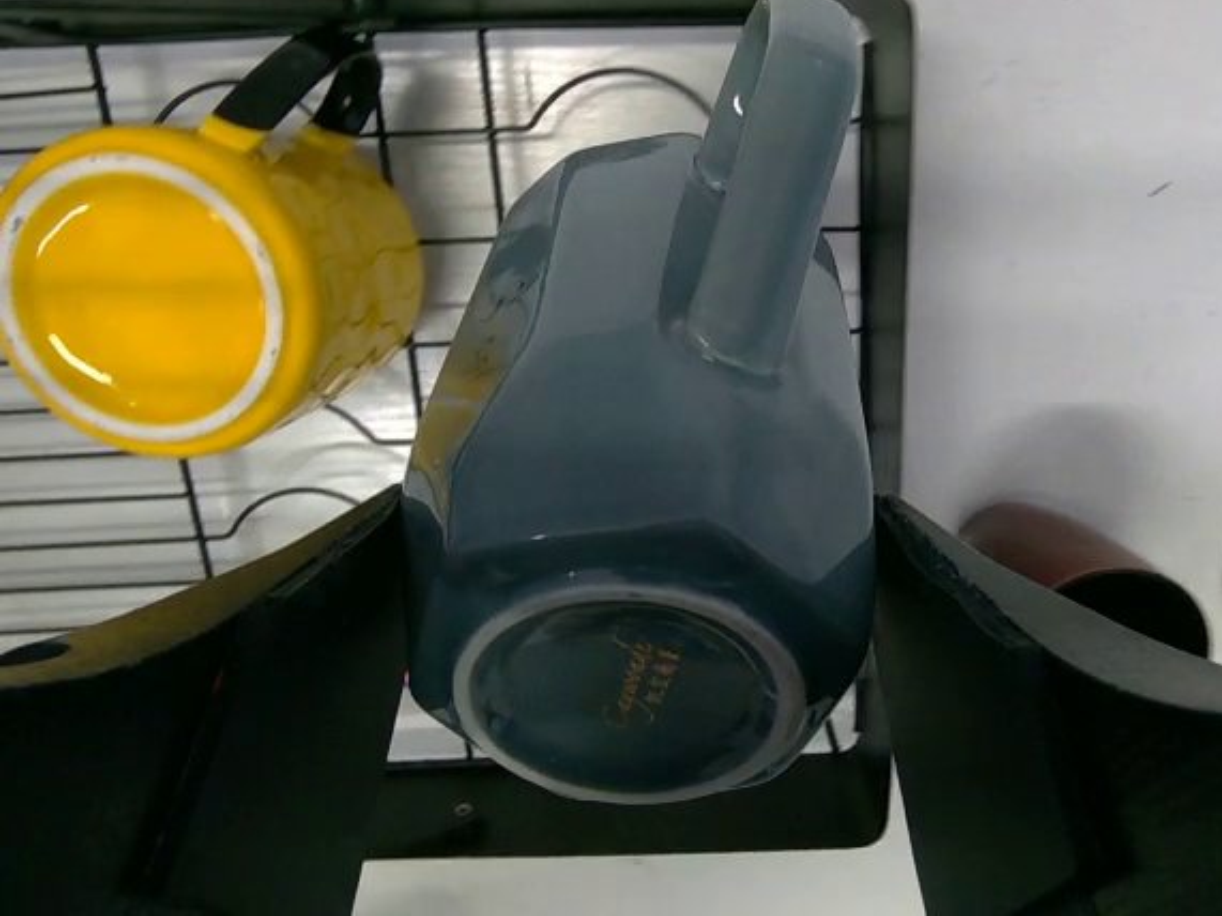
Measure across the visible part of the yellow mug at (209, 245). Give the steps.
Real span: about 7.4 cm
Endpoints: (156, 127), (286, 418)
Span in the image = sqrt((286 - 156)^2 + (418 - 127)^2) = 319 px
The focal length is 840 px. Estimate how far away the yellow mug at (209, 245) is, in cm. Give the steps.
Distance = focal length * real span / span in the image = 840 * 7.4 / 319 = 19.5 cm
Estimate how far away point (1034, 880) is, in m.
0.077
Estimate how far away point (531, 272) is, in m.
0.135
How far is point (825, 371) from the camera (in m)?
0.125
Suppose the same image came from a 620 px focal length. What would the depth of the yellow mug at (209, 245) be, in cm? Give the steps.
Distance = focal length * real span / span in the image = 620 * 7.4 / 319 = 14.4 cm
